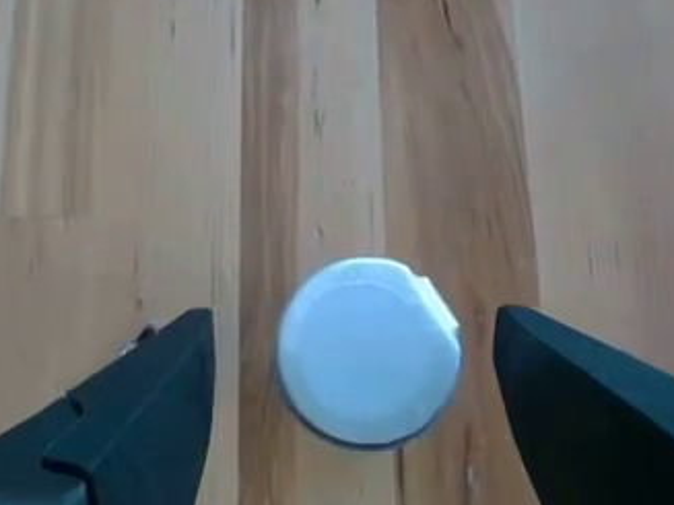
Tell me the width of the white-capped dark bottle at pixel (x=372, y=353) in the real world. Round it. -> 3 cm
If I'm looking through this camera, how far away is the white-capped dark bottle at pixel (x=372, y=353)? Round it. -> 10 cm
